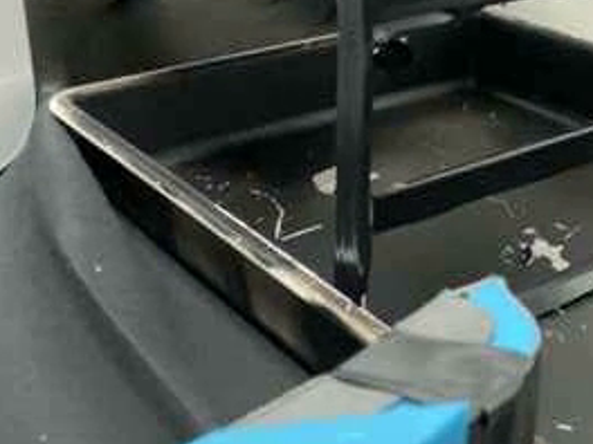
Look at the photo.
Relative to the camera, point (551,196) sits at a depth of 48.5 centimetres.
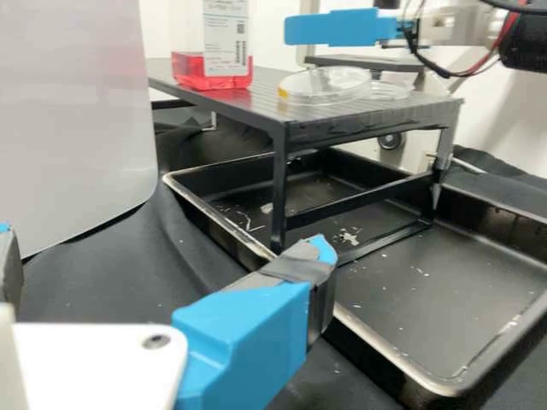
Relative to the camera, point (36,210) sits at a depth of 36.9 centimetres.
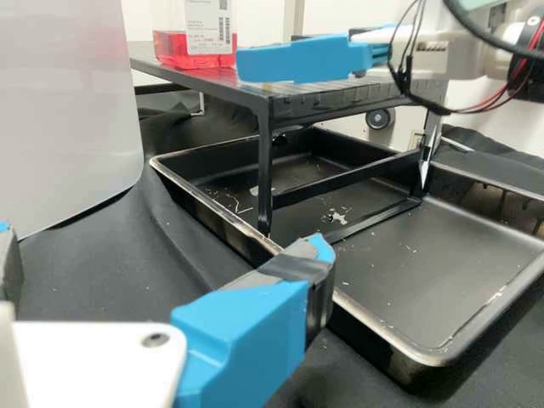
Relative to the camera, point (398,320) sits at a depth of 29.6 centimetres.
